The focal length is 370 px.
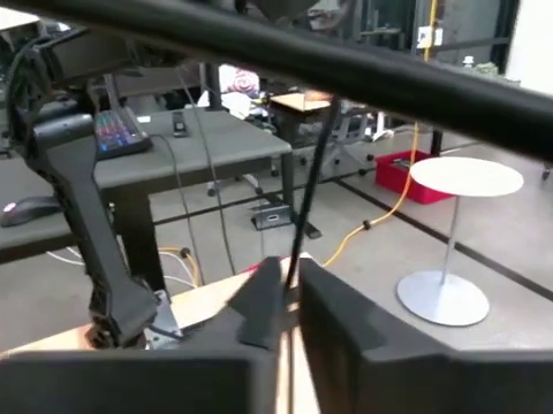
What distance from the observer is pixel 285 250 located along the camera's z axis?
225.5 centimetres

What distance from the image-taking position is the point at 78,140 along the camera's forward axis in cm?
41.4

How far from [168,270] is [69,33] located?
192.5 centimetres

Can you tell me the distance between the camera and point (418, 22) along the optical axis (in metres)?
3.705

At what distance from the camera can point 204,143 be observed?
2.973 feet

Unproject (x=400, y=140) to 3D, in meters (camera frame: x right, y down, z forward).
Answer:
(1.202, -0.647, 3.711)

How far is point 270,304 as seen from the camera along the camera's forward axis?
0.243 feet

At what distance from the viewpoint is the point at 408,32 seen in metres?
3.830

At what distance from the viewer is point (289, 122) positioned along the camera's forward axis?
93.55 inches

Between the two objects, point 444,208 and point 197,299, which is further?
point 444,208

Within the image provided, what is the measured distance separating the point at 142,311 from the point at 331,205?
233.1cm

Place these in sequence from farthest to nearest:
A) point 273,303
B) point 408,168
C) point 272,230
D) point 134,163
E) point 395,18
point 395,18, point 408,168, point 272,230, point 134,163, point 273,303

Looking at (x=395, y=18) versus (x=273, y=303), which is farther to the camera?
(x=395, y=18)

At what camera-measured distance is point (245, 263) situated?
2146mm

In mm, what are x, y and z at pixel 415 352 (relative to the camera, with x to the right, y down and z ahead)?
(21, 22, 57)

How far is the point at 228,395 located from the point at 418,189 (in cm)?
288.7

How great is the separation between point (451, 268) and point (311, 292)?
7.158 feet
